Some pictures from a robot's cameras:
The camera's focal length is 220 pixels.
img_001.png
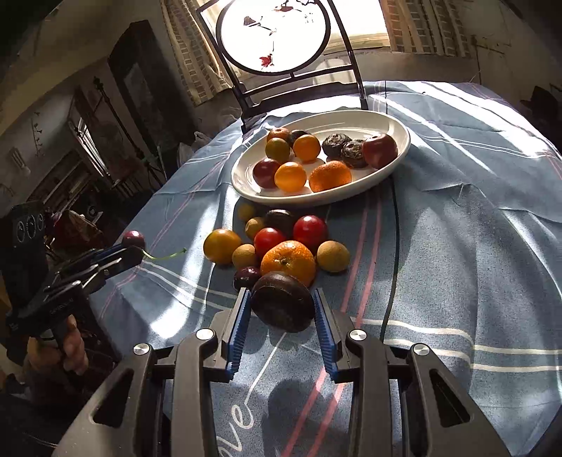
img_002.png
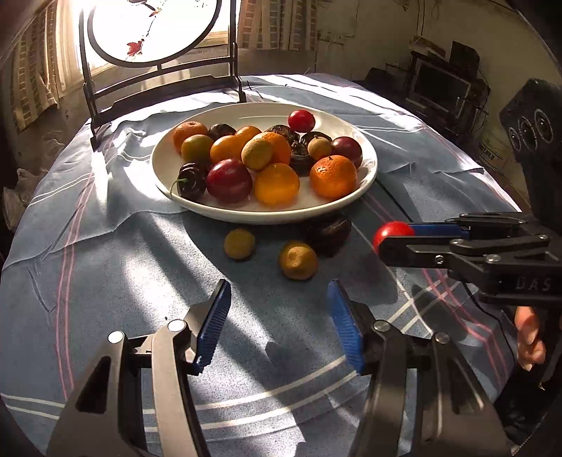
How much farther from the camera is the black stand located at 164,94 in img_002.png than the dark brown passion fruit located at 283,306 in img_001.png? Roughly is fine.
26 centimetres

